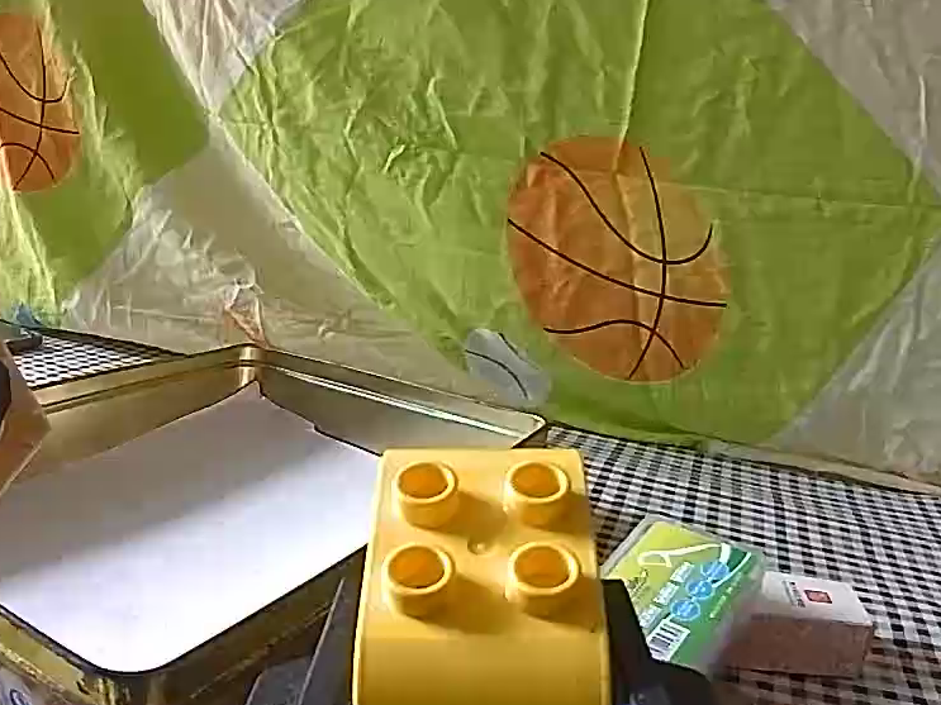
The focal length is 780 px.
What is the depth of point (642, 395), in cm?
52.7
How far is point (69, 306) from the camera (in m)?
0.587
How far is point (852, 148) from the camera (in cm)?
45.4
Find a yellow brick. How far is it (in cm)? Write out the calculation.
Pixel: (480, 642)
Opposite edges: (356, 628), (609, 635)
Size in pixels = sqrt((609 - 356)^2 + (635 - 628)^2) = 253 px
Physical size ≈ 3.1 cm
Depth = focal length * physical size / size in pixels = 780 * 3.1 / 253 = 9.6 cm
